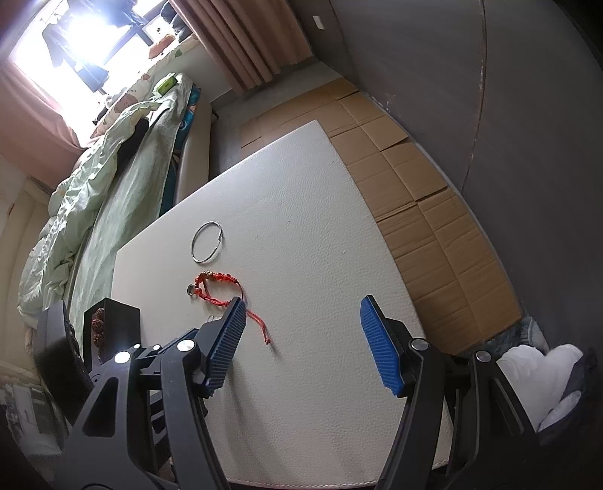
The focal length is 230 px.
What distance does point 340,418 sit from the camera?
128mm

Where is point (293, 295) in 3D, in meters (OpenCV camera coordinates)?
(-0.008, 0.043, 0.185)

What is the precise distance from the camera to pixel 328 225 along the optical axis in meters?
0.197

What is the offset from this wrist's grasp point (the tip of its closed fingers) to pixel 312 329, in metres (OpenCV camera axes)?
(0.006, 0.030, 0.038)

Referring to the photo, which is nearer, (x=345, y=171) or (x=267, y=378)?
(x=267, y=378)

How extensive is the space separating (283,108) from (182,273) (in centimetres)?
117.6

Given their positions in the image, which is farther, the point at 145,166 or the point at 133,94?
the point at 133,94

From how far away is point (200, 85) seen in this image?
4.181ft

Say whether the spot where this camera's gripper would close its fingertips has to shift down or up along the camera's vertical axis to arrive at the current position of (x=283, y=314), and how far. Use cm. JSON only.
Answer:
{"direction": "down", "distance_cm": 2.2}

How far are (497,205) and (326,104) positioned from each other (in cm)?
91.2

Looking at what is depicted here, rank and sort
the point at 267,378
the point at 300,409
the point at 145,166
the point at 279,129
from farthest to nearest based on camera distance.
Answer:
the point at 279,129 > the point at 145,166 > the point at 267,378 > the point at 300,409

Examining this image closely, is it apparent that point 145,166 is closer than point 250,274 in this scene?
No

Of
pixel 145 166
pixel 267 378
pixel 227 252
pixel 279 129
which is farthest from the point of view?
pixel 279 129

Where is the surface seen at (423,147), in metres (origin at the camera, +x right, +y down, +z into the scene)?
(0.428, -0.333, 0.689)

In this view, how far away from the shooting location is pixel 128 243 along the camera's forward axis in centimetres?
35.0

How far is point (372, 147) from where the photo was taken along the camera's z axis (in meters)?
0.786

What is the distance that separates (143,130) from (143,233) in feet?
1.949

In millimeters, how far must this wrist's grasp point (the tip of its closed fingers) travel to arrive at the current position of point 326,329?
46

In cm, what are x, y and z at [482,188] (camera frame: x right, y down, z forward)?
(46.2, -13.7, 45.1)

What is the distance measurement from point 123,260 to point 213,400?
0.320 meters

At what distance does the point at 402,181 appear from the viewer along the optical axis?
26.97 inches

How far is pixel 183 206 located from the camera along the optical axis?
30.9 centimetres

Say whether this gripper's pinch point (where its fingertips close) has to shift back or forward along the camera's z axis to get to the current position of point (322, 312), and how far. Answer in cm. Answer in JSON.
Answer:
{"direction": "forward", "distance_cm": 4.0}

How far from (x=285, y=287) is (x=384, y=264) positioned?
0.270ft

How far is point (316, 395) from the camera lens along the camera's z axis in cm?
14.3

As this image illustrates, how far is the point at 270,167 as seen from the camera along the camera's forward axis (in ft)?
0.854

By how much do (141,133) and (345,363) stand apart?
3.057 ft
